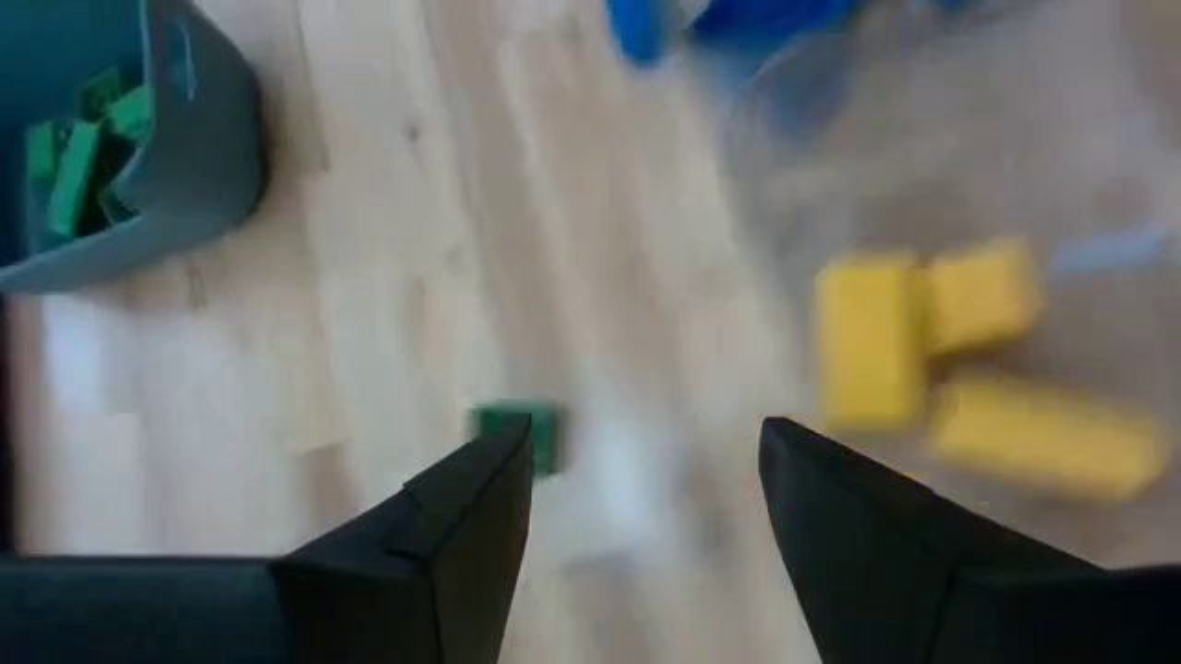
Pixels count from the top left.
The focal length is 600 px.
Input: Suppose the picture is shown in a mirror. Does the small green block @ (67, 200) then appear on the left?
Output: no
Input: Is less or more of the long yellow block @ (868, 303) found on the photo's left half than on its right half?
Output: less
Input: If you covered the half of the photo that does show the small green block @ (67, 200), which half would stay visible, right or left?
Output: right
Input: Suppose a radar at the camera lens pinged once. Would the echo off the small green block @ (67, 200) arrive before the echo off the long yellow block @ (868, 303)?
Output: no
Input: In a nearest-first ordering of the long yellow block @ (868, 303) and the small green block @ (67, 200) by distance from the camera, would placing the small green block @ (67, 200) second be correct or wrong?
Output: correct
